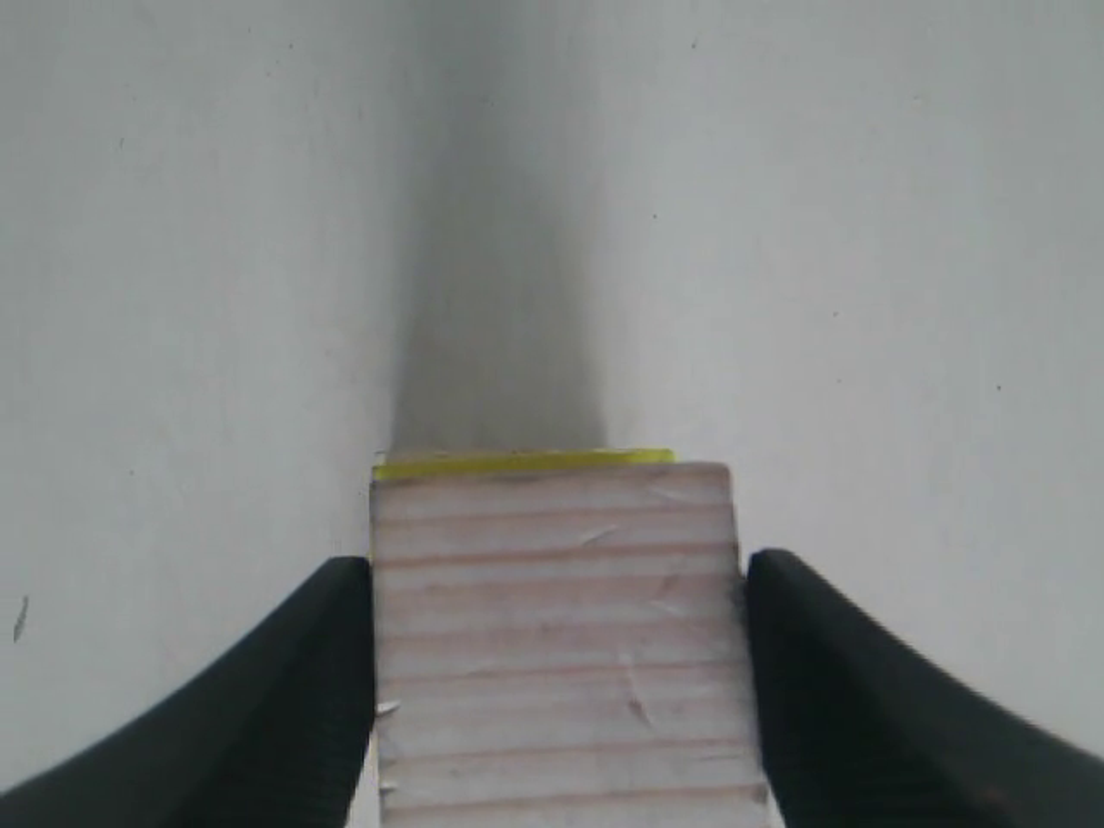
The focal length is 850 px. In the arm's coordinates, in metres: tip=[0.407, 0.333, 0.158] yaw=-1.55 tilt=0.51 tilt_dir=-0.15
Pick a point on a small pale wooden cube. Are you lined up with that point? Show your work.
Small pale wooden cube: at (564, 668)
Spot straight below the gripper: (560, 618)
Error right in the image ≈ -0.001 m
Error up in the image ≈ -0.004 m
Image right, in the arm's axes = (cos(yaw), sin(yaw)) = (cos(-1.55), sin(-1.55)) = (0.021, -1.000)
Image up, in the arm's axes = (-sin(yaw), cos(yaw)) = (1.000, 0.021)
Move = error right * image right + error up * image up = -0.001 * (0.021, -1.000) + (-0.004) * (1.000, 0.021) = (-0.004, 0.001) m
Target = tip + move = (0.407, 0.333) + (-0.004, 0.001) = (0.403, 0.334) m
Length of the move = sqrt((-0.004)^2 + 0.001^2) = 0.004 m
Lined up (within 0.02 m)? 0.004 < 0.02, so yes
